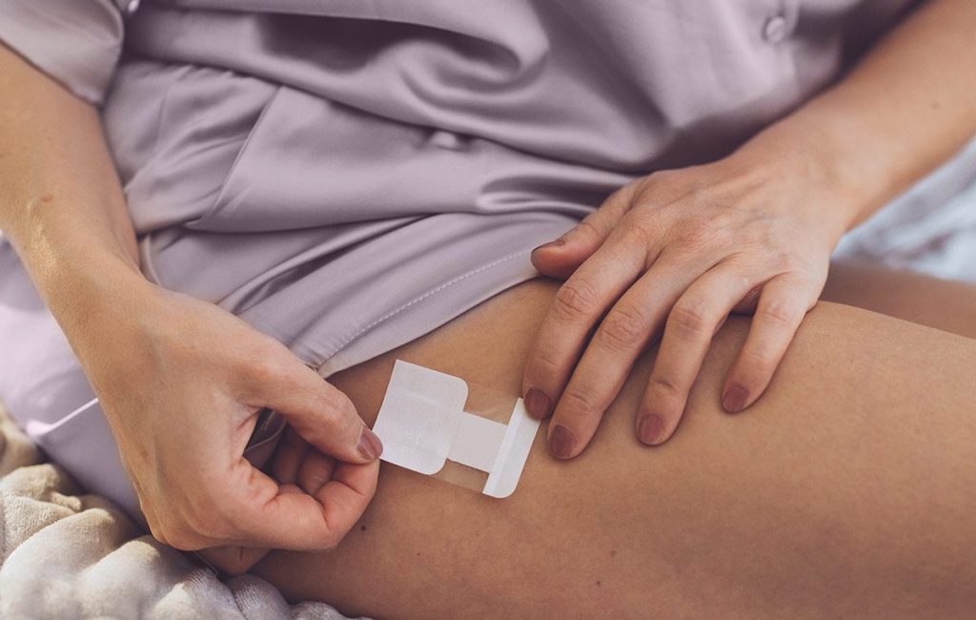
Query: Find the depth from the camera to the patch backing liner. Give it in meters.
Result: I'd estimate 0.523 metres.
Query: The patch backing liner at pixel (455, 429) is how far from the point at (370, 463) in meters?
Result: Somewhere around 0.039 metres.
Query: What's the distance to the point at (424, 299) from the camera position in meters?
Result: I'd estimate 0.542 metres.
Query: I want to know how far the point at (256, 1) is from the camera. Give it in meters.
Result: Depth: 0.554 metres.
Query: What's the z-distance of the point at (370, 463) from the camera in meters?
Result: The point at (370, 463) sits about 0.516 metres away.
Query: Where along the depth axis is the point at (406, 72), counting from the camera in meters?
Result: 0.556 metres.
